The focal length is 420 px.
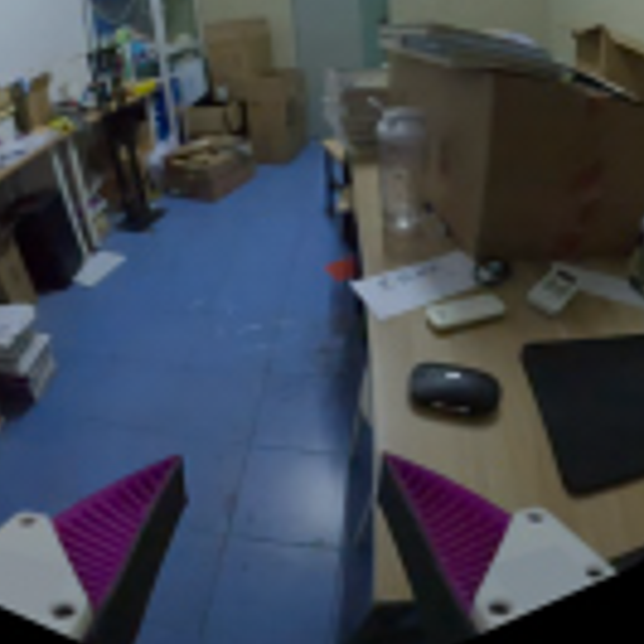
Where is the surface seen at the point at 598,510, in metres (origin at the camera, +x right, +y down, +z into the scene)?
(0.282, 0.190, 0.318)

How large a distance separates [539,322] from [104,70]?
2.473 metres

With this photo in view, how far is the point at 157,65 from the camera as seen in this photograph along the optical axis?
2.613 metres

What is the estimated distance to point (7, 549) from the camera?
0.223ft

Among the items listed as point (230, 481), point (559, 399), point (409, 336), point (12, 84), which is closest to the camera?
point (559, 399)

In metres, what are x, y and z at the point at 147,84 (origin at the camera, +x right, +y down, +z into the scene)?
(-1.211, -1.702, 2.504)

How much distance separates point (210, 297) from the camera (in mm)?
1808

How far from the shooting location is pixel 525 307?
22.23 inches

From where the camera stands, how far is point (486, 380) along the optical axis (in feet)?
1.406

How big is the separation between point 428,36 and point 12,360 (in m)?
1.509

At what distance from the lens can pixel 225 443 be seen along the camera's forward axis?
1235mm

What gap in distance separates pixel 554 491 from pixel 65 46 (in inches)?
136.96

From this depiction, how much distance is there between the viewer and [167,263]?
2.048 m

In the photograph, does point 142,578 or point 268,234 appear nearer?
point 142,578

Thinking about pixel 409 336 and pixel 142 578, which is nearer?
pixel 142 578

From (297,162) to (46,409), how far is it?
2.571 m

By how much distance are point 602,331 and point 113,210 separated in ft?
9.214

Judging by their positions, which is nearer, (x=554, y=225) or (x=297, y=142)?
(x=554, y=225)

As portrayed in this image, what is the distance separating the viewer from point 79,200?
202.4cm

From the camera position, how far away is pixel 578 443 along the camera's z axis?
378mm

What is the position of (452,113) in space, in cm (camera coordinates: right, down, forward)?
(22.5, -33.6, 61.5)

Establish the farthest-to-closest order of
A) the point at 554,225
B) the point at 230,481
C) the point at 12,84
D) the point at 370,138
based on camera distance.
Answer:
the point at 12,84 > the point at 230,481 > the point at 370,138 > the point at 554,225

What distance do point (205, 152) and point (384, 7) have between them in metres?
2.146
